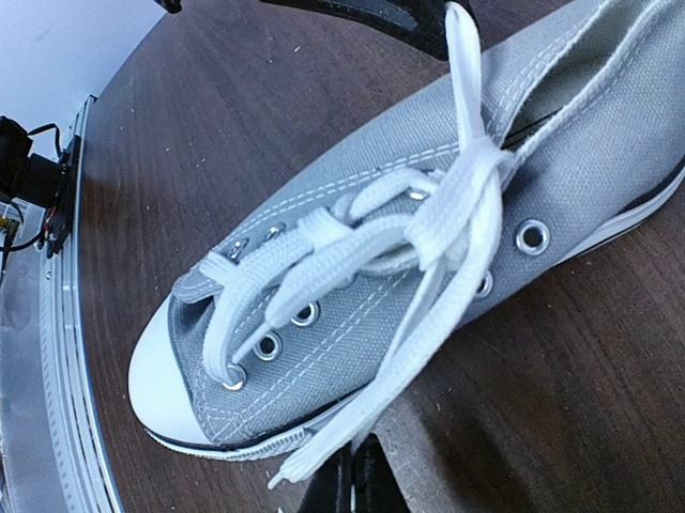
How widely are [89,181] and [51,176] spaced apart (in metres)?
0.077

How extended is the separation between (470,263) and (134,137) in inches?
13.72

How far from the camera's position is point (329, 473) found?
7.0cm

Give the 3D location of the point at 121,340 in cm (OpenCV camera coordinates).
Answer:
(-16.2, 6.2, 22.0)

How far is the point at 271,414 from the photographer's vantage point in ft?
0.334

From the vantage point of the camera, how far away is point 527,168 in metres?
0.074

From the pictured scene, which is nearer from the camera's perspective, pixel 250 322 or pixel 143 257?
pixel 250 322

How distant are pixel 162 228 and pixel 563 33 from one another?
240 millimetres

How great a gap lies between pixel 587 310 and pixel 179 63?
37.8 cm

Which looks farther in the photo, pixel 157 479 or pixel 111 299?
pixel 111 299

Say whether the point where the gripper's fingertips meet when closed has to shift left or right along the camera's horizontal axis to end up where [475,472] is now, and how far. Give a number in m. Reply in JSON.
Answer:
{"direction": "right", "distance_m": 0.041}

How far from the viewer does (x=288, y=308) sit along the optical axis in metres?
0.080

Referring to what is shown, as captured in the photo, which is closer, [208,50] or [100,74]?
[208,50]

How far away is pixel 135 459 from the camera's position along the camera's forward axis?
18.6 centimetres

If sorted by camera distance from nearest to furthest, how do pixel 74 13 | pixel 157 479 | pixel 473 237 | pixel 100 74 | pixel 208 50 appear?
pixel 473 237
pixel 157 479
pixel 208 50
pixel 74 13
pixel 100 74

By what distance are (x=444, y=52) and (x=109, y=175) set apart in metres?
0.341

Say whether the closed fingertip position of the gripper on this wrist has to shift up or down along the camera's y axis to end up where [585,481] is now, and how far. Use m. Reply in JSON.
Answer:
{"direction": "down", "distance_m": 0.018}

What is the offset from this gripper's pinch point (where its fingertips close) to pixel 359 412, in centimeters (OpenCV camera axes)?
(0.1, -2.0, -1.7)

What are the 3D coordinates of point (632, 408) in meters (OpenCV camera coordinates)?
(0.090, 0.049, 0.083)

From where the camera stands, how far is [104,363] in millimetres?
227

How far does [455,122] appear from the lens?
86 mm

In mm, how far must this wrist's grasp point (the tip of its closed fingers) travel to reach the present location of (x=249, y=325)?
46

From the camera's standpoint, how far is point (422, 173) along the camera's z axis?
0.082 metres

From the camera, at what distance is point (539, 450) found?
9.4 centimetres

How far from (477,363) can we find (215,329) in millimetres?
83

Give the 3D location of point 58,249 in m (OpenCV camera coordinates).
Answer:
(-0.347, -0.006, 0.340)

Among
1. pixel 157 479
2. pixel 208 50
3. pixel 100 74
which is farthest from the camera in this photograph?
pixel 100 74
